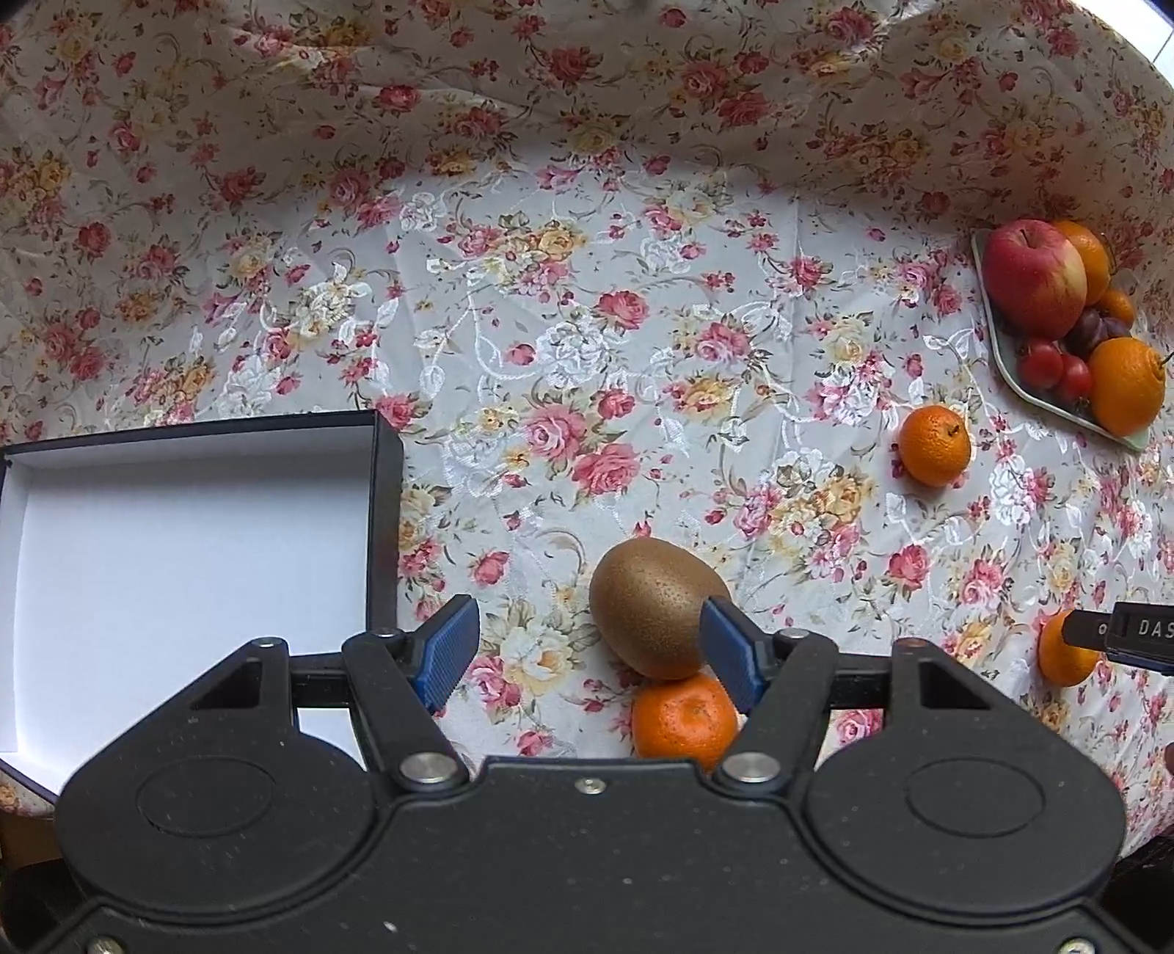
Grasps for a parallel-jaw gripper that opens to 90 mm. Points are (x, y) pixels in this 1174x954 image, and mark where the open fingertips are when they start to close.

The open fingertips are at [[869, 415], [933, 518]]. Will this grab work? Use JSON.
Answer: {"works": false, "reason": "slips"}

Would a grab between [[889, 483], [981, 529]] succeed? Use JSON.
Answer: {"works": false, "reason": "misses"}

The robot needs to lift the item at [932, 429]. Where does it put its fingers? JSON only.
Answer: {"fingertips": [[897, 399], [955, 502]]}

